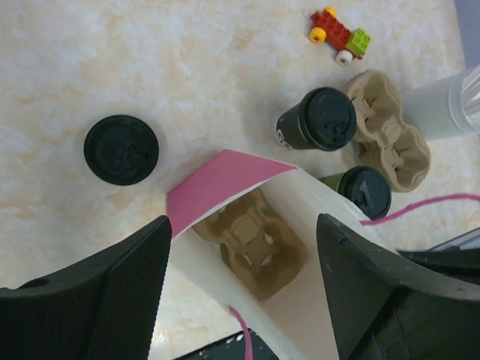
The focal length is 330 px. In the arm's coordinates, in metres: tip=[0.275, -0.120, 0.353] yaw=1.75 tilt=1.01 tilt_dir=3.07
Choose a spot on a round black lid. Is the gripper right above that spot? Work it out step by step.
Round black lid: at (332, 125)
Where the gripper would land: (155, 214)
Offset right in the picture: about 0.218 m
Offset up in the picture: about 0.122 m
Picture right, in the arm's axes = (cos(yaw), sin(yaw)) = (cos(1.75), sin(1.75)) = (-0.178, 0.984)
Picture up, in the arm's axes = (-sin(yaw), cos(yaw)) = (-0.984, -0.178)
Move = offset right * picture right + offset up * picture up = 0.218 * (-0.178, 0.984) + 0.122 * (-0.984, -0.178) = (-0.159, 0.193) m
New position = tip + move = (0.275, -0.120) + (-0.159, 0.193) = (0.116, 0.073) m
Length of the move = sqrt((-0.159)^2 + 0.193^2) = 0.250 m
Lined up (within 0.02 m)? 0.250 >= 0.02, so no
